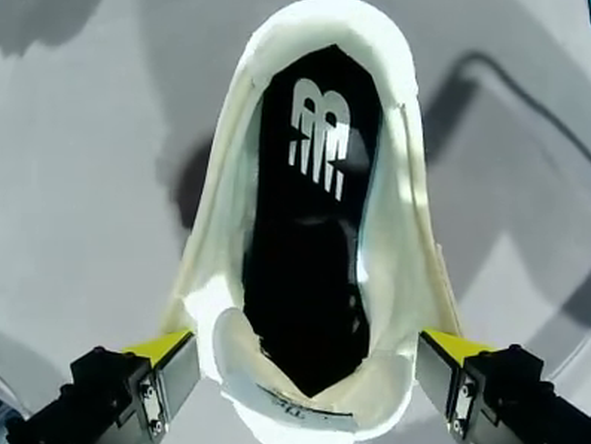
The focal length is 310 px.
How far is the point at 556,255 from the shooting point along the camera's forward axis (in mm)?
222

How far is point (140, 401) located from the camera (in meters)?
0.065

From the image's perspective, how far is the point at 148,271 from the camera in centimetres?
20.9

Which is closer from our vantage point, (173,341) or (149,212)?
(173,341)

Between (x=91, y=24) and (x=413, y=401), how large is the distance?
1.374 ft

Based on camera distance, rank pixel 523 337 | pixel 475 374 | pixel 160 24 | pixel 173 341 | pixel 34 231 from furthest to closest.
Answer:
pixel 523 337, pixel 34 231, pixel 160 24, pixel 173 341, pixel 475 374

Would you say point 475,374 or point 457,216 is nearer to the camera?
point 475,374

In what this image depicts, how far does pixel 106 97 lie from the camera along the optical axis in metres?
0.178

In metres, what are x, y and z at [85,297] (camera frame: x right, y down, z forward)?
(-0.172, 0.061, 0.212)

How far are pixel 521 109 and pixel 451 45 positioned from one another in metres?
0.077

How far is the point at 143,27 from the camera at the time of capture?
167 mm

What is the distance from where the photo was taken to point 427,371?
0.095 m

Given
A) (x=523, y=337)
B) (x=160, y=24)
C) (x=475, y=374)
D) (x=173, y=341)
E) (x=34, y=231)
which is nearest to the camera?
(x=475, y=374)

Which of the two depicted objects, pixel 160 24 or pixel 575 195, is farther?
pixel 575 195

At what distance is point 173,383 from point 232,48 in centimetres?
18.4

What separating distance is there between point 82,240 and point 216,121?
13.7 cm

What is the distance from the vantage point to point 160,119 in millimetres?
184

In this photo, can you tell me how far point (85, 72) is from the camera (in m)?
0.172

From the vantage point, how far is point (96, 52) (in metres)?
0.168

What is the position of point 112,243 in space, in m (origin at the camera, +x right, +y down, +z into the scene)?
(-0.134, 0.015, 0.203)

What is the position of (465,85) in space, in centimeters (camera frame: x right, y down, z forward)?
(11.9, -9.7, 18.5)

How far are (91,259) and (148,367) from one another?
175 millimetres

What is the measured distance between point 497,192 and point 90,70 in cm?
31.5
